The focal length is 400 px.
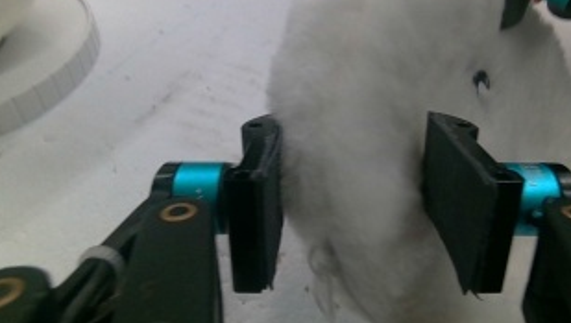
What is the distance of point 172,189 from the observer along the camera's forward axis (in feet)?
0.270

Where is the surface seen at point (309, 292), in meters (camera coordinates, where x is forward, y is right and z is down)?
(0.147, 0.009, 0.047)

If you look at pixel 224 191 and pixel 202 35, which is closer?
pixel 224 191

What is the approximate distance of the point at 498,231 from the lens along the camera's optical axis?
0.240 feet

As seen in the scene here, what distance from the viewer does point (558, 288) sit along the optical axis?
62 mm

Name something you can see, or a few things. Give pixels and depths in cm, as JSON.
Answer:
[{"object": "plush", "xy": [390, 87], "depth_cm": 10.2}]

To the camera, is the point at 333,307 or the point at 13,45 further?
the point at 13,45

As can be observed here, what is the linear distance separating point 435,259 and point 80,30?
0.727 ft

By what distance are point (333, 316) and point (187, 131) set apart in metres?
0.110

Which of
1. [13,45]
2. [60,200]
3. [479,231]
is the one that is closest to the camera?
[479,231]

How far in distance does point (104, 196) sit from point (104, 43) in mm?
118

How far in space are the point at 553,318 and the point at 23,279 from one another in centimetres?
8.4

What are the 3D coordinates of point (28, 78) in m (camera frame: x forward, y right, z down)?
(0.197, -0.120, -0.039)

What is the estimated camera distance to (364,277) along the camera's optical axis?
0.339ft

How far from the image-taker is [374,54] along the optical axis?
114 mm

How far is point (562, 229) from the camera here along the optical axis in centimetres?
6.3

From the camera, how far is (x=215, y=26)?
27.0cm

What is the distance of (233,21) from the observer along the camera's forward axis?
10.94 inches
